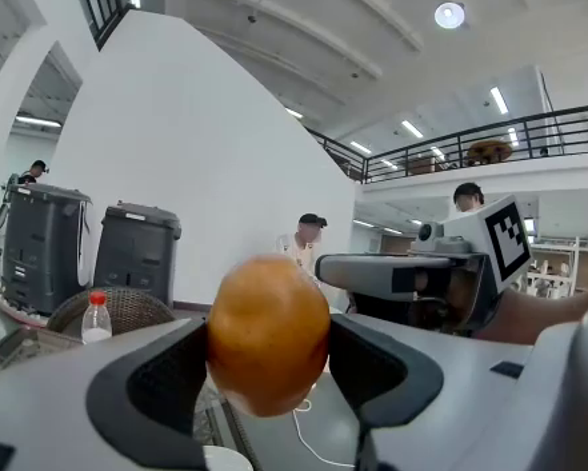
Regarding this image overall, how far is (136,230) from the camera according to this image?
1.071 meters

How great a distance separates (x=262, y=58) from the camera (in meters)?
4.330

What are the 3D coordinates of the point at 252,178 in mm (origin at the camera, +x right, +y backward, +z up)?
(-453, -2152, 642)

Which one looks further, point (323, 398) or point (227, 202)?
point (227, 202)

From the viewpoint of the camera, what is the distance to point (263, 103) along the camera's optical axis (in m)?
2.140

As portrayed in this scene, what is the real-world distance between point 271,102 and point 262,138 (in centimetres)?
53.6

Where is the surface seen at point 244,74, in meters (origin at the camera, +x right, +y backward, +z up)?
(-0.548, -1.982, 1.977)

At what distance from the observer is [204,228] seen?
6.286 feet

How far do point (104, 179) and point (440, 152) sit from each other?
19.951 ft

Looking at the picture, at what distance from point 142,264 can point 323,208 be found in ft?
7.247

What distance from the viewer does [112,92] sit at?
4.124 ft

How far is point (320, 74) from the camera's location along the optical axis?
4964 mm

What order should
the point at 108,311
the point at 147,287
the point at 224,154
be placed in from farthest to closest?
the point at 224,154, the point at 147,287, the point at 108,311

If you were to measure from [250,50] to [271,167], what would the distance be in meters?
4.627

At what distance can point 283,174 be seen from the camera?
2355mm

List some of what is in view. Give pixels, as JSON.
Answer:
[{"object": "orange", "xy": [267, 336]}]

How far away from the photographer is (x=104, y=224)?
985mm
